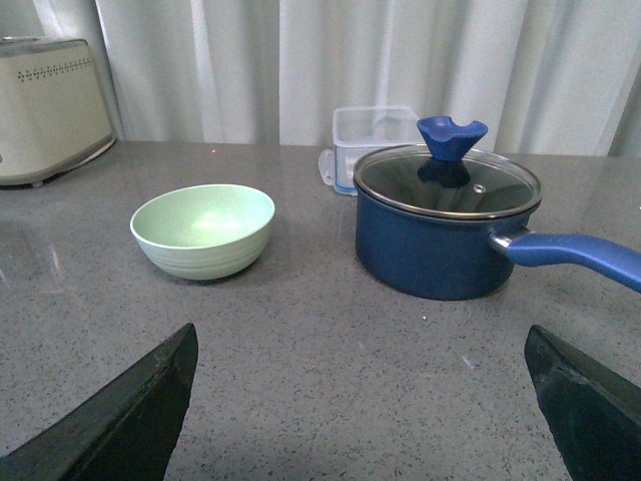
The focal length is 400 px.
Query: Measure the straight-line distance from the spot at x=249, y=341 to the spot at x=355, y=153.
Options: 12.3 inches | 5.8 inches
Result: 12.3 inches
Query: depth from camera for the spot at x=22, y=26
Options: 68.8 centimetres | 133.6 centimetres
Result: 68.8 centimetres
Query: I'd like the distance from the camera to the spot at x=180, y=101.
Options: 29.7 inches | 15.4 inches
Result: 29.7 inches
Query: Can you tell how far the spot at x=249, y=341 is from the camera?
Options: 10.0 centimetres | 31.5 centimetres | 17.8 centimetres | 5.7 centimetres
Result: 31.5 centimetres
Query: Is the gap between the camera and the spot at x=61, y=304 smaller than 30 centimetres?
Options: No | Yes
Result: No
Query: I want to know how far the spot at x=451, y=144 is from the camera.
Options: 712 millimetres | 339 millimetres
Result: 339 millimetres
